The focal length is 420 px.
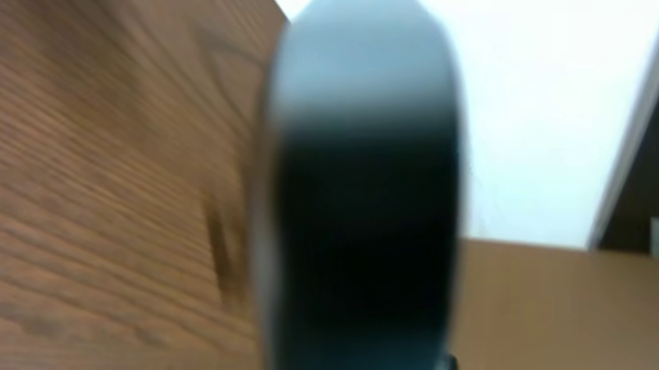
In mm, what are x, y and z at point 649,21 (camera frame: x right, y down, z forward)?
(295, -151, 374)

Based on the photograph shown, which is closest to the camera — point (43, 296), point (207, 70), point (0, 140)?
point (0, 140)

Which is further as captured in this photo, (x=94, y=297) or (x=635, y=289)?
(x=635, y=289)

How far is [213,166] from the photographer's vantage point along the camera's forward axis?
1.264 ft

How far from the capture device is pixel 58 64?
26.4 centimetres

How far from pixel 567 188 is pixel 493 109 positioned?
0.274 m

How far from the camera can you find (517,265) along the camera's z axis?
3.285 ft

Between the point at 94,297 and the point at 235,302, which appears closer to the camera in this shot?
the point at 94,297

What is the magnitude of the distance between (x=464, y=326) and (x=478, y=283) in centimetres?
11.4

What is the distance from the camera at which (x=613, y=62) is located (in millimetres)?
428

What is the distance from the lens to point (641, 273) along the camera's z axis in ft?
2.856

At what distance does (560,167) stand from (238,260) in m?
0.527

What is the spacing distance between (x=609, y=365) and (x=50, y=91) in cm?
104.7

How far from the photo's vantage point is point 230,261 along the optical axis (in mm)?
412

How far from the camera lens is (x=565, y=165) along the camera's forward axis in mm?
639

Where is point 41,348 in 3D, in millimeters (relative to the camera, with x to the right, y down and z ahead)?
(-180, 103, 264)

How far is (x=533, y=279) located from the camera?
969 mm
